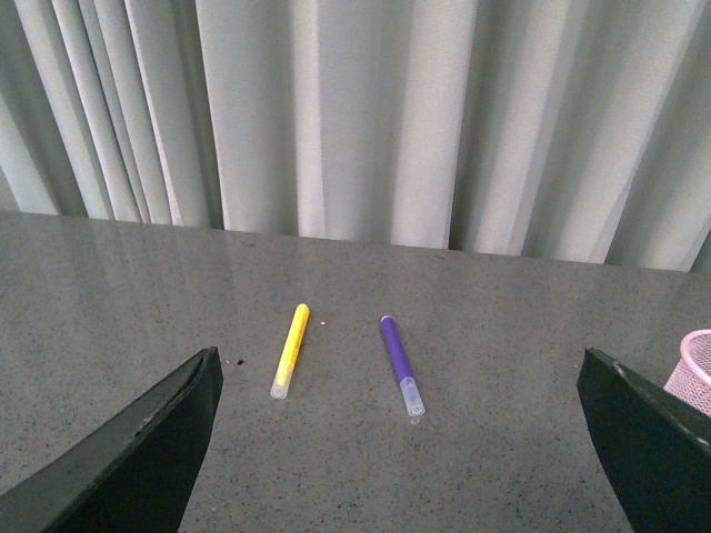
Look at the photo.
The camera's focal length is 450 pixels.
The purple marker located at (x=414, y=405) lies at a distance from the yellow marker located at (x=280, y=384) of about 12.7 centimetres.
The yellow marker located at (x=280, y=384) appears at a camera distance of 41.8 centimetres.
